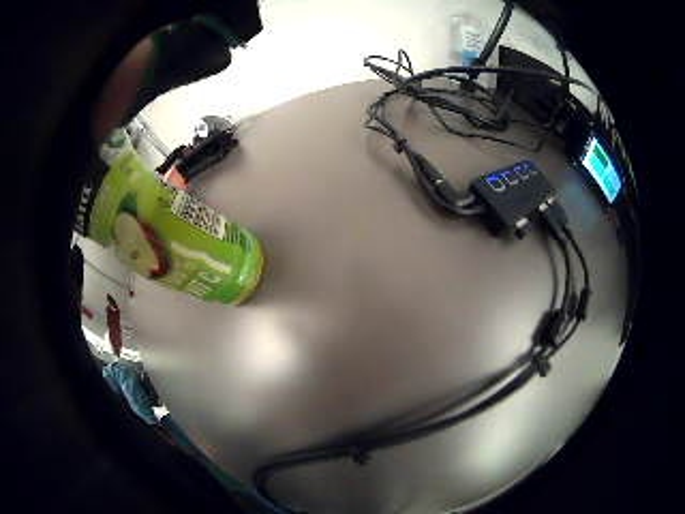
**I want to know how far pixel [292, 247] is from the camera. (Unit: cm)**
Approximately 11.9 centimeters

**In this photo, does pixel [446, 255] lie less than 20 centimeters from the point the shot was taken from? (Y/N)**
Y

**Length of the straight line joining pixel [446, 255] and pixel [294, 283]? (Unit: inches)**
Approximately 3.9 inches

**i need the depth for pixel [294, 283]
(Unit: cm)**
Approximately 10.6 centimeters

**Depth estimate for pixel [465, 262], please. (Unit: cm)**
Approximately 8.4 centimeters

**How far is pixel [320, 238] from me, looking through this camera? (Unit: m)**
Approximately 0.115 meters

